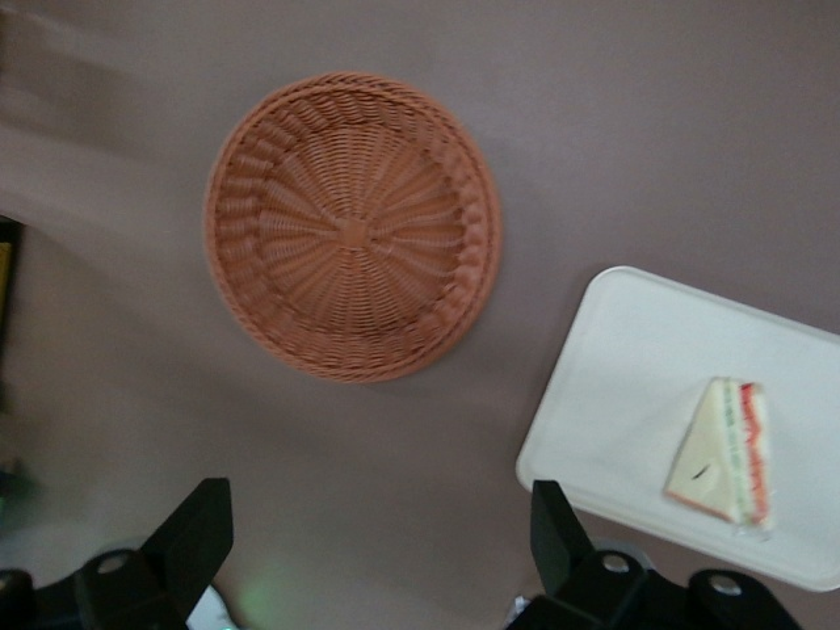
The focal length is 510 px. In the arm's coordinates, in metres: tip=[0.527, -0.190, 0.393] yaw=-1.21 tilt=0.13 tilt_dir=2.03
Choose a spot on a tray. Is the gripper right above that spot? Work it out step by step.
Tray: pixel (618, 382)
Where the gripper would land: (454, 313)
Offset right in the picture: about 0.170 m
Offset up in the picture: about -0.081 m
Picture right, in the arm's axes = (cos(yaw), sin(yaw)) = (cos(-1.21), sin(-1.21)) = (0.353, -0.936)
Picture up, in the arm's axes = (-sin(yaw), cos(yaw)) = (0.936, 0.353)
Move = offset right * picture right + offset up * picture up = 0.170 * (0.353, -0.936) + (-0.081) * (0.936, 0.353) = (-0.016, -0.188) m
New position = tip + move = (0.527, -0.190) + (-0.016, -0.188) = (0.511, -0.378) m
Distance to move = sqrt((-0.016)^2 + (-0.188)^2) = 0.189 m
Lined up (within 0.02 m)? 0.189 >= 0.02, so no
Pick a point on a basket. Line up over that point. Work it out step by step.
Basket: pixel (351, 226)
Where the gripper would land: (454, 313)
Offset right in the picture: about -0.109 m
Offset up in the picture: about 0.084 m
Picture right, in the arm's axes = (cos(yaw), sin(yaw)) = (cos(-1.21), sin(-1.21)) = (0.353, -0.936)
Picture up, in the arm's axes = (-sin(yaw), cos(yaw)) = (0.936, 0.353)
Move = offset right * picture right + offset up * picture up = -0.109 * (0.353, -0.936) + 0.084 * (0.936, 0.353) = (0.040, 0.132) m
New position = tip + move = (0.527, -0.190) + (0.040, 0.132) = (0.567, -0.058) m
Distance to move = sqrt(0.040^2 + 0.132^2) = 0.138 m
Already lined up (within 0.02 m)? 0.138 >= 0.02, so no
